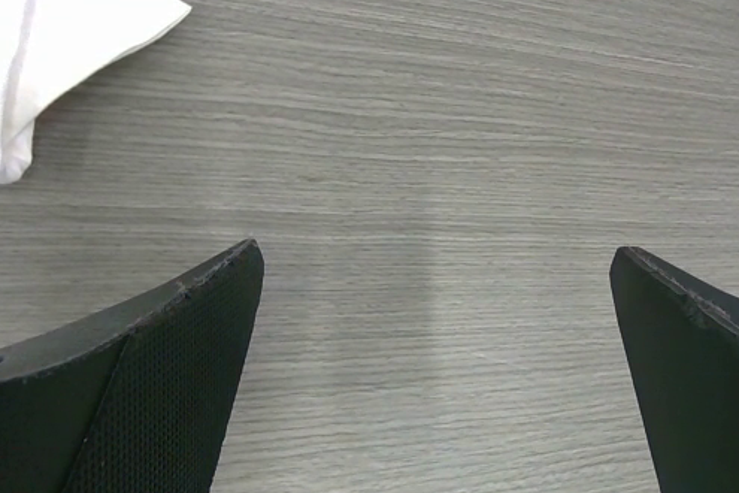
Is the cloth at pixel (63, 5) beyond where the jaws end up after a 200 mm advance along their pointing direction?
nope

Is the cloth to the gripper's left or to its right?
left

